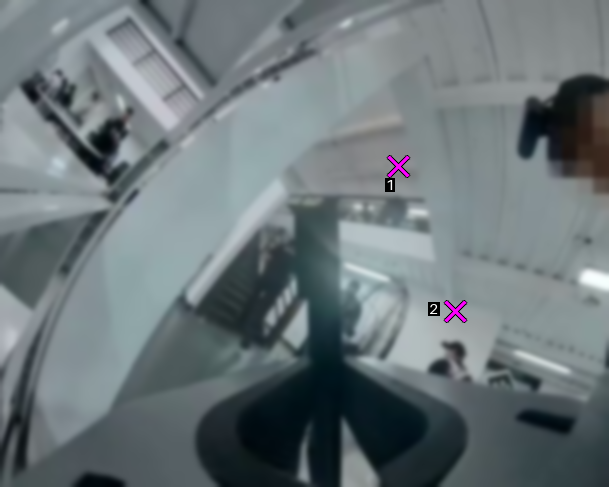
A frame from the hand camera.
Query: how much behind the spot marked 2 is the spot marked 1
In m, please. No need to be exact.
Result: roughly 1.5m
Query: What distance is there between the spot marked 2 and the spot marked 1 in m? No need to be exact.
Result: roughly 3.3m
